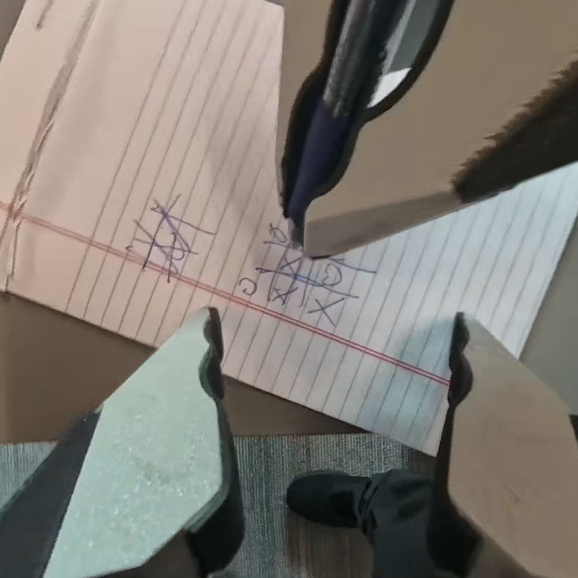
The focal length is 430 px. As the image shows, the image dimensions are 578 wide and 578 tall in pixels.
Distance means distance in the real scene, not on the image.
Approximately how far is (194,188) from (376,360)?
90 millimetres

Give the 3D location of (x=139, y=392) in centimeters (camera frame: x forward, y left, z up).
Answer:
(9.7, 3.3, -2.4)

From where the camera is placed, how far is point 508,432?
7.7 cm

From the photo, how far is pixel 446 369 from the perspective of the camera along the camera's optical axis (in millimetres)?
148

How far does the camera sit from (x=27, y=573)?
60mm

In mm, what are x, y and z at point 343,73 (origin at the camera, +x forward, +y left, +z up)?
(87, -11, 39)

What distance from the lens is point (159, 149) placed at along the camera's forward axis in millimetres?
168

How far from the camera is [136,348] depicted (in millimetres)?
159

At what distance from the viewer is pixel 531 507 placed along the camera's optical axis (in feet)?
0.201

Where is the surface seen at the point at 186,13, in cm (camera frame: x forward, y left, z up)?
(17.4, 3.4, 9.5)

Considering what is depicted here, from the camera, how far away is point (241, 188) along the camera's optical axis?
16.3cm

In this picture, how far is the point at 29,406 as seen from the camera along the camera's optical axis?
0.519ft

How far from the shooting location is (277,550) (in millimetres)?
838
